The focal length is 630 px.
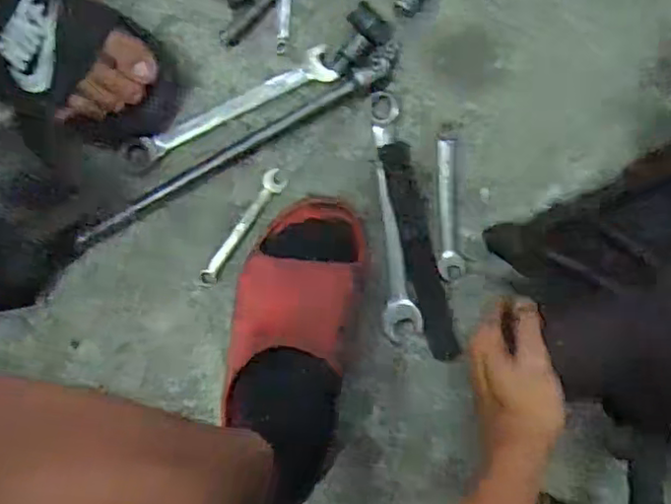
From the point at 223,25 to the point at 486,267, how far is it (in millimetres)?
325

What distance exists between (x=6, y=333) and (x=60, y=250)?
0.092 m

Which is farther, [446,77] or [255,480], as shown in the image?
[446,77]

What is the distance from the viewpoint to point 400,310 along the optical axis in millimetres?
585

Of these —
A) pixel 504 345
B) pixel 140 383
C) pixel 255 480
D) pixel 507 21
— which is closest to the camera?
pixel 255 480

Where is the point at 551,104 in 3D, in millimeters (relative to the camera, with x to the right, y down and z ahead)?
(197, -135, 564)

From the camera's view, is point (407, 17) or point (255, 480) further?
point (407, 17)

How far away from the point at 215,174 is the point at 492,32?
286 millimetres

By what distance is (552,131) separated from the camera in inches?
22.22

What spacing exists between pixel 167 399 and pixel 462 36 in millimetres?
443

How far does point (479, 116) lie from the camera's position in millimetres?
572

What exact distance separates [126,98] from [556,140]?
0.389 meters

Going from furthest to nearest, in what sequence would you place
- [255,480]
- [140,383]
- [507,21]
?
[140,383] → [507,21] → [255,480]

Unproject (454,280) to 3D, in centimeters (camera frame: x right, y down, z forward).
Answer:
(11.1, 2.6, 58.0)

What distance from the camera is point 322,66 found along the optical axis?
1.868 feet

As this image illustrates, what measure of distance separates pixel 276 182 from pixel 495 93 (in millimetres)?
217

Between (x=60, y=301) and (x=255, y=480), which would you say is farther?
(x=60, y=301)

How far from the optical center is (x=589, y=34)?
56.3 cm

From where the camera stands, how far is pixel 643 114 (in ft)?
1.841

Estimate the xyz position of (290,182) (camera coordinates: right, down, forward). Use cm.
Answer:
(-4.1, -6.4, 58.5)

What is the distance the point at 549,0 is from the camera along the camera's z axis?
557 millimetres

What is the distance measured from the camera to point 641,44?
566mm

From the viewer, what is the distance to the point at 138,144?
0.584 m
